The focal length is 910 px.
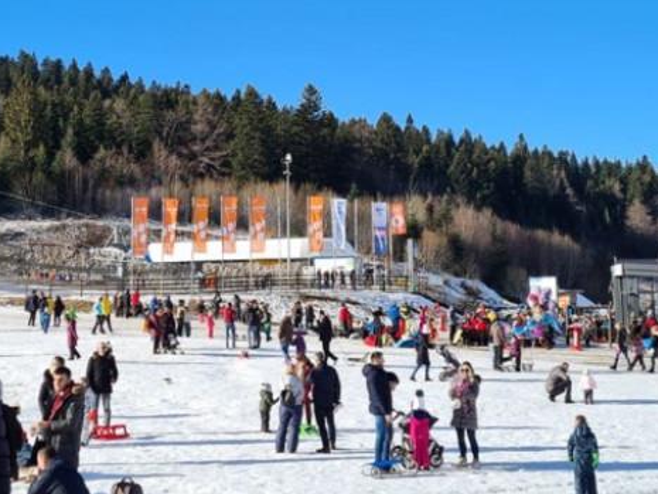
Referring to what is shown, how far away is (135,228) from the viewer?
204 ft

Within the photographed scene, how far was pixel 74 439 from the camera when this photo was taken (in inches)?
314

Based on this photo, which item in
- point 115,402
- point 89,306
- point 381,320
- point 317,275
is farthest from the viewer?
point 317,275

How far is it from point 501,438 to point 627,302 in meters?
25.9

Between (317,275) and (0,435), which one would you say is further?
(317,275)

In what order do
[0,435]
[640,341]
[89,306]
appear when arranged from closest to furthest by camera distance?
[0,435] → [640,341] → [89,306]

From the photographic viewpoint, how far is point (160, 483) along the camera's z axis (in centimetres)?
1055

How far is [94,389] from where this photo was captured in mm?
13395

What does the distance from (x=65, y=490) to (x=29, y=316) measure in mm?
28288

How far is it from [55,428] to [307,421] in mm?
6297

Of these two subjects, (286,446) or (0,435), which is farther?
(286,446)

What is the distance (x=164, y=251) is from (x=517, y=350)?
3426 centimetres

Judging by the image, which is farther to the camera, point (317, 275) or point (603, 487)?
point (317, 275)

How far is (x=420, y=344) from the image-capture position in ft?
69.6

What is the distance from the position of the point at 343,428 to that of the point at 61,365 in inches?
268

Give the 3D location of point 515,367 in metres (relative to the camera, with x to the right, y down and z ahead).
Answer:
(4.98, 3.24, 24.76)

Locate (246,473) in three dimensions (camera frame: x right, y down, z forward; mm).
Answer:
(-1027, 2804, 11214)

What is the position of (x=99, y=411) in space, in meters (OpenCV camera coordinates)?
(-3.91, 2.80, 15.27)

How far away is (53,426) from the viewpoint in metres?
7.92

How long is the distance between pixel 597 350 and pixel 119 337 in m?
16.6

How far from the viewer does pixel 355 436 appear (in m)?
14.5

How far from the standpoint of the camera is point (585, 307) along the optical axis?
60.8m

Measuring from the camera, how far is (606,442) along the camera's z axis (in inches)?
569
